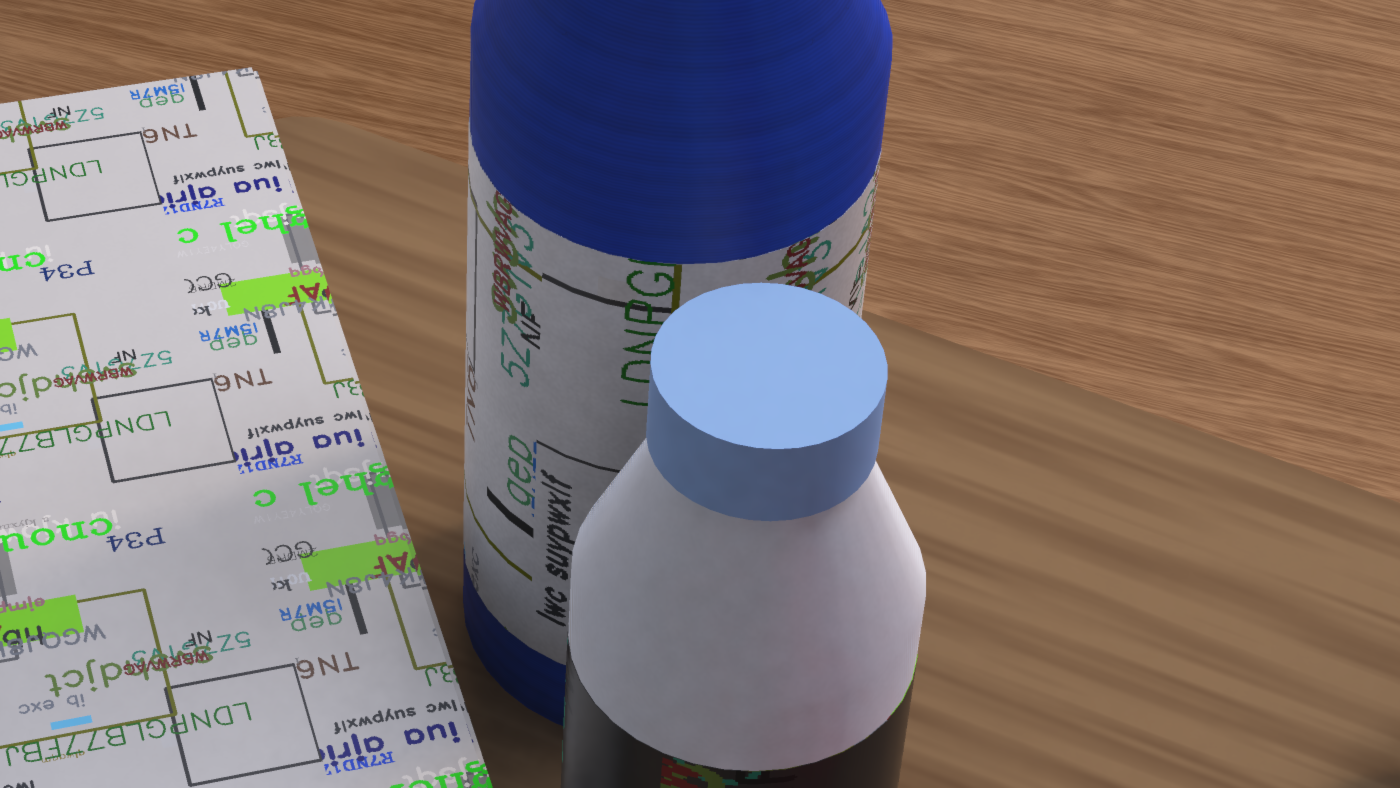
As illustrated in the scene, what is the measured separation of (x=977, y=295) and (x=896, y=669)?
156.7 cm

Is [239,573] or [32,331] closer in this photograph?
[239,573]

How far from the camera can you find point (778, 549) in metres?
0.451

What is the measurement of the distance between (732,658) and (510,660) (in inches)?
4.62

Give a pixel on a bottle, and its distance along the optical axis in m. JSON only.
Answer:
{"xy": [747, 564], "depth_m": 0.452}

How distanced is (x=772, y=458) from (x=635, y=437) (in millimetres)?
83

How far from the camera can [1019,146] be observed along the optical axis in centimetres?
212.4

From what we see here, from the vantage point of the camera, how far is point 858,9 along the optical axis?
1.620 feet

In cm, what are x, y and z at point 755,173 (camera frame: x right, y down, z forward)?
(0.8, -3.0, 48.6)

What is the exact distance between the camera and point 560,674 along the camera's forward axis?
56.2 cm

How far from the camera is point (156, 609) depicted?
54.7cm

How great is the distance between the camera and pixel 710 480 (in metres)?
0.445

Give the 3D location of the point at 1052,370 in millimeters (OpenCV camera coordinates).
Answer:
(197, -13, 1988)

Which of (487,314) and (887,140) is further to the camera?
(887,140)

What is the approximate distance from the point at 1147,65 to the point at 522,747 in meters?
1.666

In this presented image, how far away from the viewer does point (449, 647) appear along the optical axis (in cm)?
58.1

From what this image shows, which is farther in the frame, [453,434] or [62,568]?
[453,434]

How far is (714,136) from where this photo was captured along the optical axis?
482 millimetres
